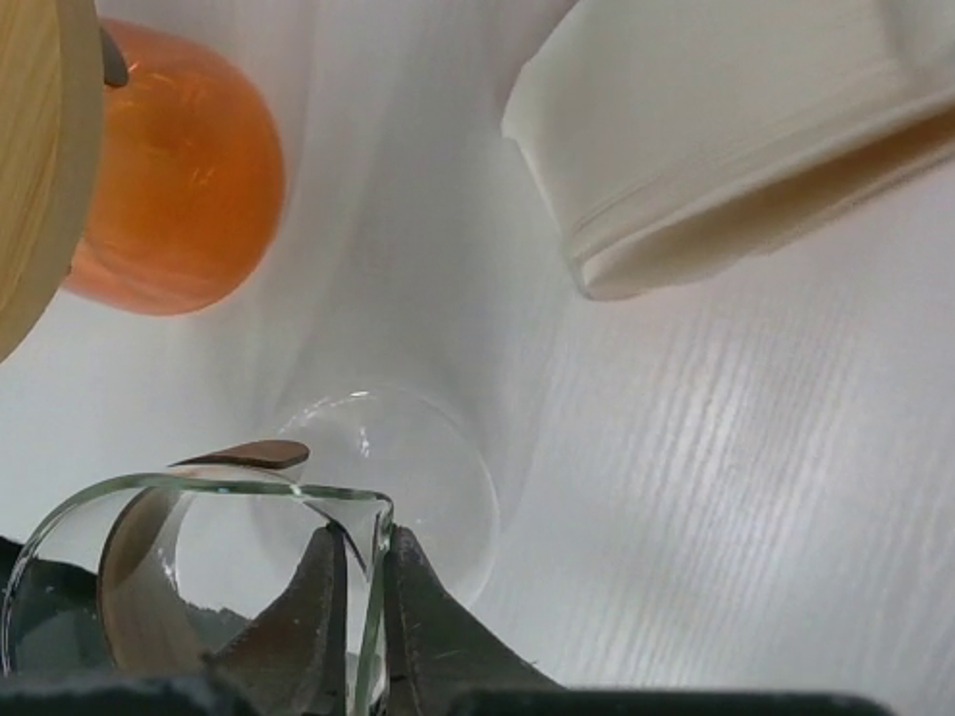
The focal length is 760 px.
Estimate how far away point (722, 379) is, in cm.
22.9
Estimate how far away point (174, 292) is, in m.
0.234
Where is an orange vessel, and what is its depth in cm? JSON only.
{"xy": [184, 217], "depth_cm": 21.0}
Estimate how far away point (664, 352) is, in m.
0.232
